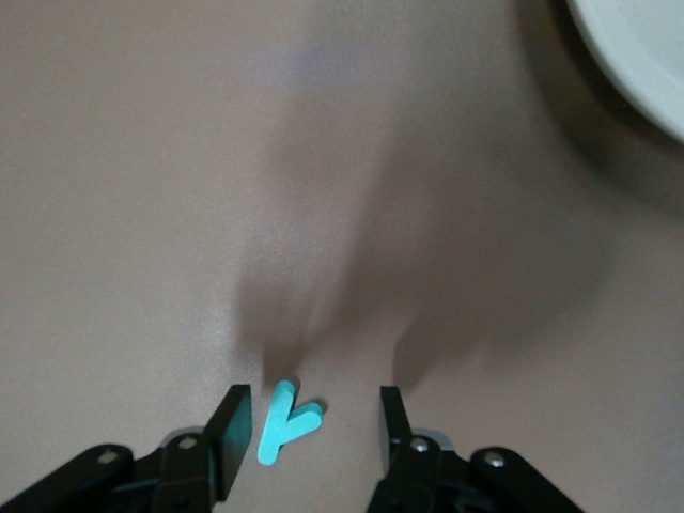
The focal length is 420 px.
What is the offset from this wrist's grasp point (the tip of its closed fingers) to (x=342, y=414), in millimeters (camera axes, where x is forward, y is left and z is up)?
(14, -10, -8)

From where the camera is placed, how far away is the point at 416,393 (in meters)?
0.176

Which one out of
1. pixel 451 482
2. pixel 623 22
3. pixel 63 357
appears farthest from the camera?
pixel 63 357

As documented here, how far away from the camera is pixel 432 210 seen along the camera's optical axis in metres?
0.166

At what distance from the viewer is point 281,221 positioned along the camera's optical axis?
0.554 feet

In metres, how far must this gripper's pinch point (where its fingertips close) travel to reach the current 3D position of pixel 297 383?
0.017

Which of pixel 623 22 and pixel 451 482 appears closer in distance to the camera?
pixel 451 482

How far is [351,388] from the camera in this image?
177 mm

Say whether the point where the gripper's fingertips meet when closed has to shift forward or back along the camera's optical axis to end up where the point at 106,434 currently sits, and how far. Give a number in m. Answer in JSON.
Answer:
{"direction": "forward", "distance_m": 0.019}

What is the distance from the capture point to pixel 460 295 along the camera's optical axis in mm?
170

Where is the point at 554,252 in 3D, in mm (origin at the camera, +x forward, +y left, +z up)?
(167, -85, 2)

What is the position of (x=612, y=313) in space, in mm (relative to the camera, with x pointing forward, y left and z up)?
(169, -111, -23)

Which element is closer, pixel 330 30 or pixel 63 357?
pixel 330 30

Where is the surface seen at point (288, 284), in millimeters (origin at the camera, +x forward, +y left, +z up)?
(172, 24, -11)

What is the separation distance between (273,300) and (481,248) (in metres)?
0.088

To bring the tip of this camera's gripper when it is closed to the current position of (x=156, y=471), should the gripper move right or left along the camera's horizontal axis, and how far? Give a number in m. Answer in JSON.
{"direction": "left", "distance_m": 0.040}

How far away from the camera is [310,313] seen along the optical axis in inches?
6.82

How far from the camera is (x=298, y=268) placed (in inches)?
6.73

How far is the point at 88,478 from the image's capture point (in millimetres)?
100

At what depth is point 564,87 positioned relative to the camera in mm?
158

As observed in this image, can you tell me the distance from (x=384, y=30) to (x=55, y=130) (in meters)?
0.139

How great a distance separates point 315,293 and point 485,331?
72 millimetres

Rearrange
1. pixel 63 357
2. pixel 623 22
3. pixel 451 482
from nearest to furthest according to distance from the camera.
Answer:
pixel 451 482, pixel 623 22, pixel 63 357

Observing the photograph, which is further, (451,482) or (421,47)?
(421,47)

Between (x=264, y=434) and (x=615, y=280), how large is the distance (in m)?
0.158

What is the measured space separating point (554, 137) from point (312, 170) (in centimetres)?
9.6

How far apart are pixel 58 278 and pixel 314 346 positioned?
0.113 metres
